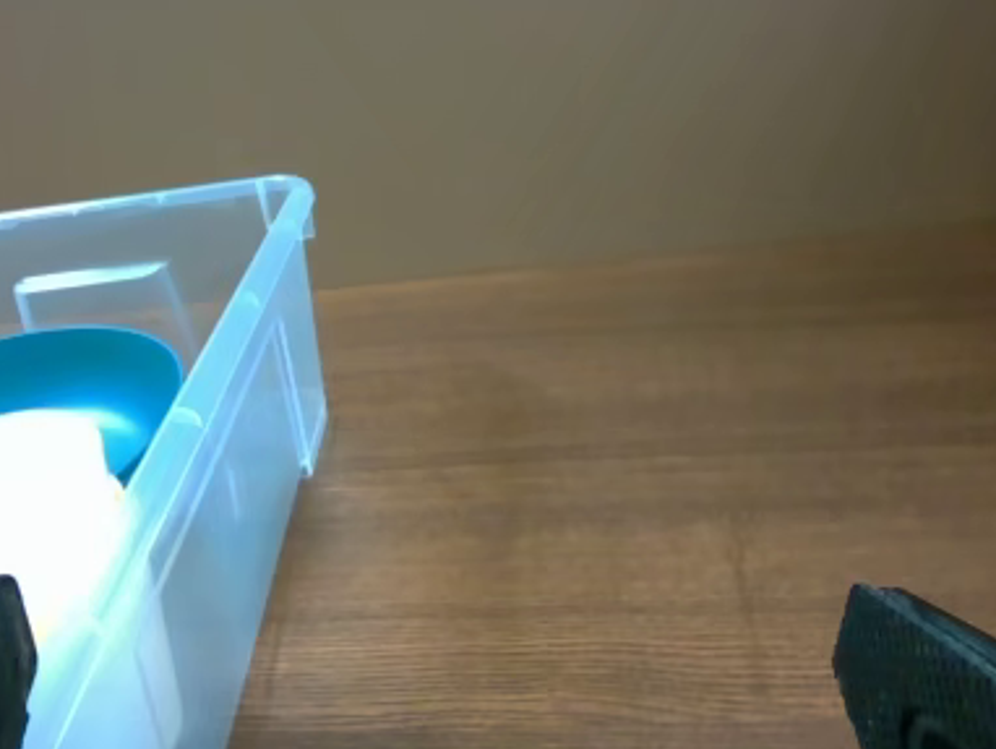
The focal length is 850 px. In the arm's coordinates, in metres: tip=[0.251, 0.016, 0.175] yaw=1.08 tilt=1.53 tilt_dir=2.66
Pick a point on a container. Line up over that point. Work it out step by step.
Container: at (178, 262)
Where the gripper would land: below the picture
Gap right in the picture ≈ -0.172 m
Gap up in the picture ≈ 0.363 m
Picture right, in the arm's axes = (cos(yaw), sin(yaw)) = (cos(1.08), sin(1.08)) = (0.471, 0.882)
Picture up, in the arm's axes = (-sin(yaw), cos(yaw)) = (-0.882, 0.471)
Move = gap right * picture right + gap up * picture up = -0.172 * (0.471, 0.882) + 0.363 * (-0.882, 0.471) = (-0.401, 0.019) m
Target = tip + move = (0.251, 0.016) + (-0.401, 0.019) = (-0.150, 0.035) m
Length of the move = sqrt((-0.401)^2 + 0.019^2) = 0.401 m
Already lined up (within 0.02 m)? 0.401 >= 0.02, so no
